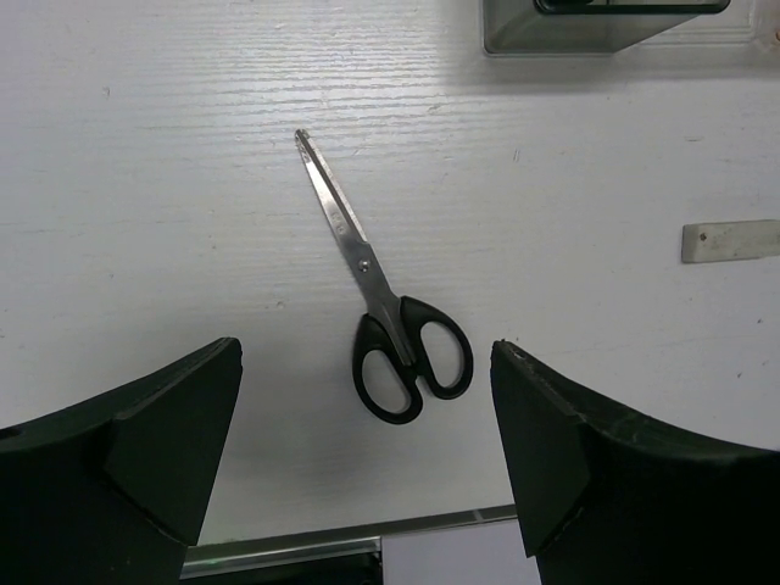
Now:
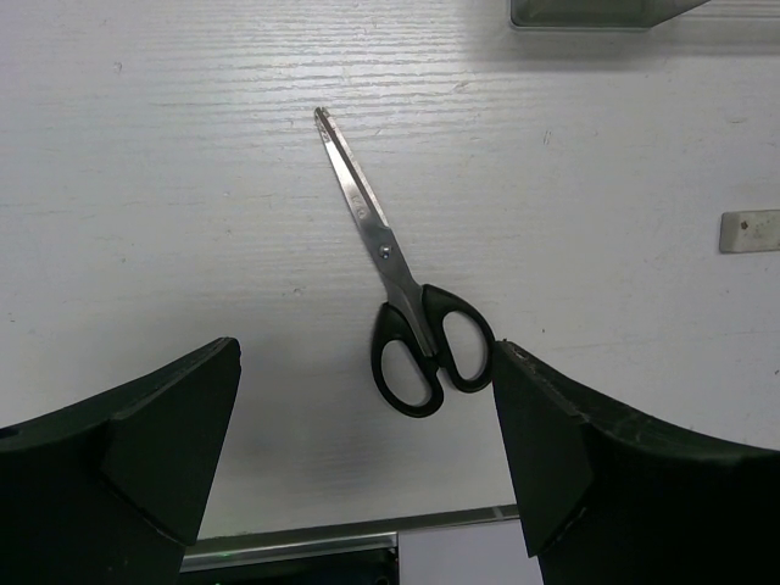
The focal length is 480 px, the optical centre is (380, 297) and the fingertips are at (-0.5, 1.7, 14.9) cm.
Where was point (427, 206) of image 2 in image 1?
[404, 222]
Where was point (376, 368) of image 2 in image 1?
[357, 377]
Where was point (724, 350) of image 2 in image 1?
[690, 355]
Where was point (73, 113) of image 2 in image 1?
[63, 137]
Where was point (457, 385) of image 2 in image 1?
[435, 393]
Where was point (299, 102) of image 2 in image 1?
[280, 125]
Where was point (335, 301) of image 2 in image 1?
[317, 313]
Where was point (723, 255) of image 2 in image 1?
[685, 265]
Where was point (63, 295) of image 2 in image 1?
[53, 310]
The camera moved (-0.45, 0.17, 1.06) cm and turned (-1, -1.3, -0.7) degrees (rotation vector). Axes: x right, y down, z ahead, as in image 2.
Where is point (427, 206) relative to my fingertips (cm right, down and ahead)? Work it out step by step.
In image 1: (404, 222)
Lens distortion: small
Without the rotation = (404, 222) rotated by (1, 1.3, 0.7) degrees = (416, 214)
Parallax in x = 416 - 427 = -11 px
Pixels from centre = 416 - 380 = 36 px
Depth = (focal length * move right - pixels from centre * move ahead) / parallax = (480 * (-0.45) - 36 * 1.06) / (-11) = (-216 - 38.16) / (-11) = -254.16 / (-11) = 23.1 cm
Right of the camera = (x - centre x) * depth / focal length = (427 - 380) * 23.1 / 480 = 2.3 cm
Down from the camera = (y - centre y) * depth / focal length = (206 - 297) * 23.1 / 480 = -4.4 cm
From the fingertips = (right, down, depth) - fingertips = (2.3, -4.4, 23.1) - (-0.5, 1.7, 14.9) = (2.8, -6.1, 8.2) cm
If I closed now, would that point be between the fingertips? no
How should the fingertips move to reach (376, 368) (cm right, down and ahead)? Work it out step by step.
In image 1: (357, 377)
Lens distortion: small
Without the rotation = (357, 377) rotated by (1, 1.3, 0.7) degrees = (367, 368)
Parallax in x = 367 - 376 = -9 px, too small to triangulate
Estimated depth ~ 24.2 cm
Right of the camera = (x - centre x) * depth / focal length = (376 - 380) * 24.2 / 480 = -0.2 cm
Down from the camera = (y - centre y) * depth / focal length = (368 - 297) * 24.2 / 480 = 3.6 cm
From the fingertips = (right, down, depth) - fingertips = (-0.2, 3.6, 24.2) - (-0.5, 1.7, 14.9) = (0.3, 1.9, 9.3) cm
If I closed now, would that point be between the fingertips? no
